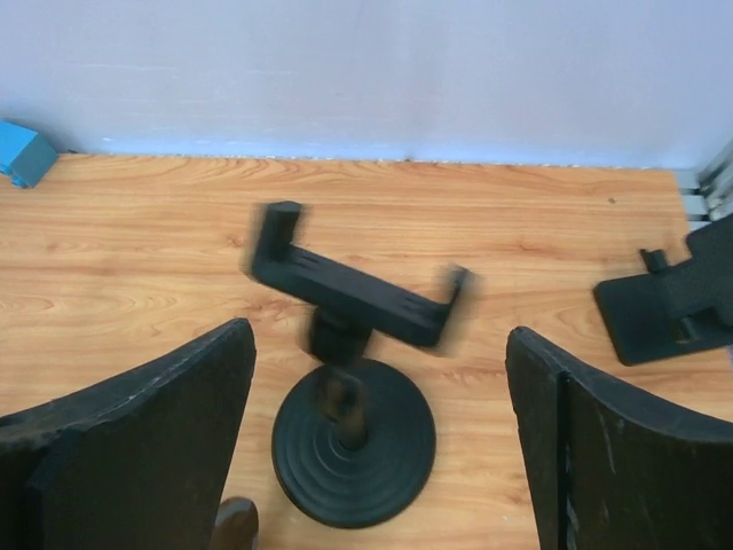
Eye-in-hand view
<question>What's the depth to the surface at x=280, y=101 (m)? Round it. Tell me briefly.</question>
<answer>The surface at x=280, y=101 sits 0.41 m from the camera.</answer>
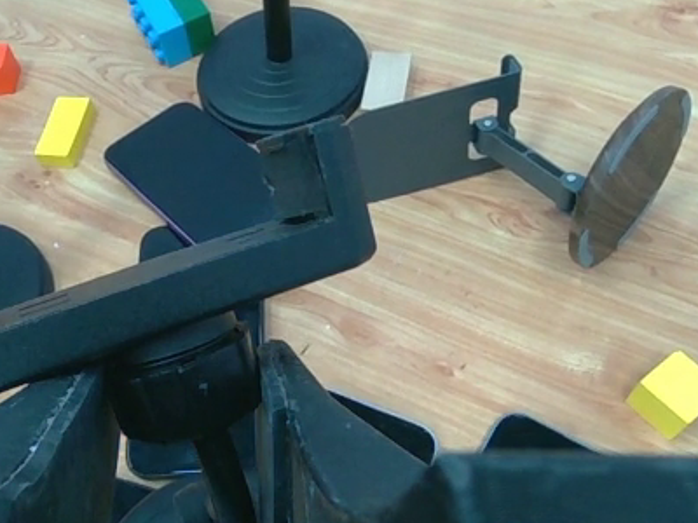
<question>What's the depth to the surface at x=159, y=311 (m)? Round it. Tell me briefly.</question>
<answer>The surface at x=159, y=311 sits 0.11 m from the camera.</answer>
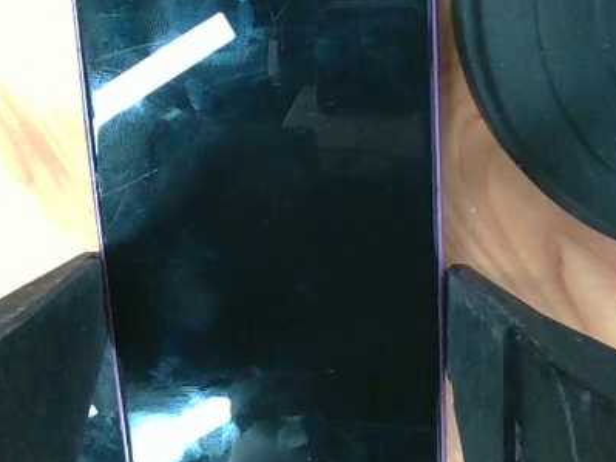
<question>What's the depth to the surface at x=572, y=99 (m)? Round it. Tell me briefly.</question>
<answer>The surface at x=572, y=99 sits 0.12 m from the camera.</answer>
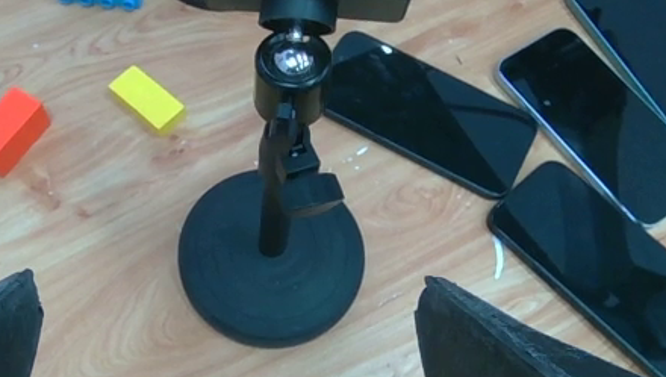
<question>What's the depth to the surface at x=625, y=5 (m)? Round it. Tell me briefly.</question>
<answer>The surface at x=625, y=5 sits 0.52 m from the camera.</answer>
